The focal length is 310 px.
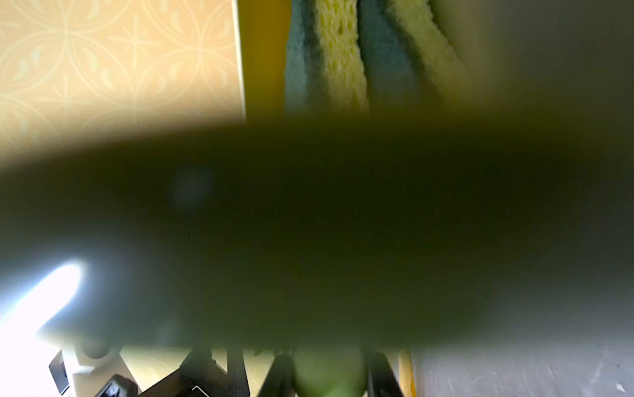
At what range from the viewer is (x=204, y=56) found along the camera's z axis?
0.519m

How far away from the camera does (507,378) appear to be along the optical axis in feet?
0.877

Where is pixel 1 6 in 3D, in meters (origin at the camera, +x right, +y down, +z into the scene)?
(-0.456, -0.259, 0.457)

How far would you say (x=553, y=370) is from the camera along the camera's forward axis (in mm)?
225

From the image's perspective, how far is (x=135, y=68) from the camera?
0.500 meters

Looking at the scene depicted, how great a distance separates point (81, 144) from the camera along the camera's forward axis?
1.618 ft

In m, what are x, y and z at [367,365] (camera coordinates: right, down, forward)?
(0.014, 0.043, 0.088)

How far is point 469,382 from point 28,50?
0.711 meters

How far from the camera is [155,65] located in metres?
0.506

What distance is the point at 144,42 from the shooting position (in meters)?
0.500

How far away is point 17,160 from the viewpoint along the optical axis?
479 millimetres

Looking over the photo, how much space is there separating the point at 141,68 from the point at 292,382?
0.551m

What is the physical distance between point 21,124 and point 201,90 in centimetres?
26.4

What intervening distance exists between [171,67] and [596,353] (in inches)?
23.47

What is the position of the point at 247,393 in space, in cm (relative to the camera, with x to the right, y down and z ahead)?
(-5.9, 15.4, 26.9)

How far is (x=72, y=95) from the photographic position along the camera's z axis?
486 mm

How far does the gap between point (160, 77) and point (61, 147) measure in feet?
0.589

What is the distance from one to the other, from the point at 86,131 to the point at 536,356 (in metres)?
0.624

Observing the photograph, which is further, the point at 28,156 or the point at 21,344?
the point at 21,344
